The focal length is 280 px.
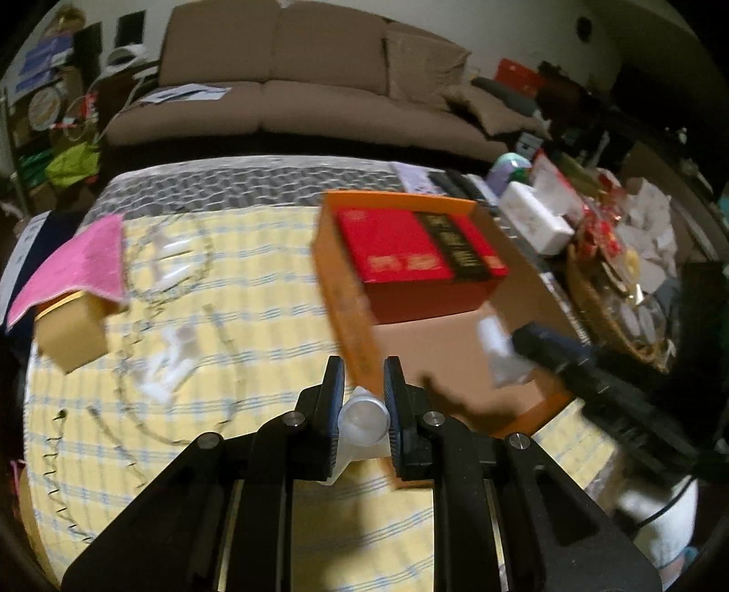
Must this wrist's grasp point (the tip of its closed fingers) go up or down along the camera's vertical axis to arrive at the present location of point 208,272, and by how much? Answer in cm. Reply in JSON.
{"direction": "up", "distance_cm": 6.2}

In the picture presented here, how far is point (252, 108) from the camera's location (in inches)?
30.83

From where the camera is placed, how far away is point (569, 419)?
0.29 meters

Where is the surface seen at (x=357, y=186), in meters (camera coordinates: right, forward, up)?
(-0.007, 0.509, 0.206)

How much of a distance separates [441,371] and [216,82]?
154.3 centimetres

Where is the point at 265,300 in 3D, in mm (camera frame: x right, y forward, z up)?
(-106, 298, -6)

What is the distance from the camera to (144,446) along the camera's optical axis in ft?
0.55

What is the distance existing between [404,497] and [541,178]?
0.66m

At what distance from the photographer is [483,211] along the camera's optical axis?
379 mm

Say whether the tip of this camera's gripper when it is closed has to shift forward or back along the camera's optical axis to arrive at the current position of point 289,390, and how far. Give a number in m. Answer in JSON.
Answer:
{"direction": "forward", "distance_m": 0.114}

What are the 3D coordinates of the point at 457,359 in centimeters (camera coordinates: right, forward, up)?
(11.2, 31.5, -7.6)

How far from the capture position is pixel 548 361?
0.12m

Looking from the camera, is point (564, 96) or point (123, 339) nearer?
point (123, 339)

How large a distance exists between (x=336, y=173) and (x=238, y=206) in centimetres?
21.7

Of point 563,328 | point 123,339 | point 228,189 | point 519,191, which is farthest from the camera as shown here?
point 519,191

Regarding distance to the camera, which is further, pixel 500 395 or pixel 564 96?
pixel 564 96

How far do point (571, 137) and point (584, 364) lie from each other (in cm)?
304.8

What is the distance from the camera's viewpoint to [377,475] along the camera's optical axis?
8.36 inches

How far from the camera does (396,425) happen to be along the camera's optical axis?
84 mm

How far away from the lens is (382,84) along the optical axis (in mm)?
1255

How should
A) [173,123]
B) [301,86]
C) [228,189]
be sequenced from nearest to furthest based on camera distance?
[228,189]
[173,123]
[301,86]

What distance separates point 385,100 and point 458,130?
1.261ft

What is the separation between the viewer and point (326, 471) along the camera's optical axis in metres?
0.07

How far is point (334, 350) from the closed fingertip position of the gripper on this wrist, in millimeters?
156

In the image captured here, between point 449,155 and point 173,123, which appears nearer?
point 173,123

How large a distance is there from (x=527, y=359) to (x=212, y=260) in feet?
1.11

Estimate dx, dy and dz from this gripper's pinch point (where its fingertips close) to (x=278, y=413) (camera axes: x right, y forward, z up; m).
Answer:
(-0.074, 0.098, -0.070)
